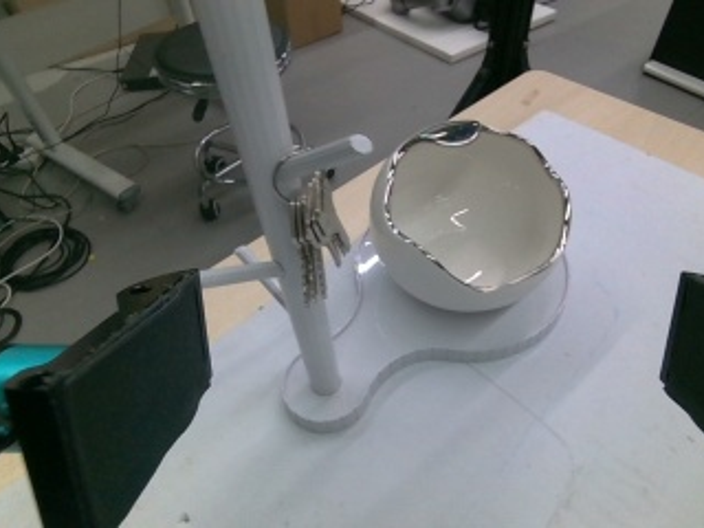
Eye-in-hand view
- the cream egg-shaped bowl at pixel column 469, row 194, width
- approximately 125 mm
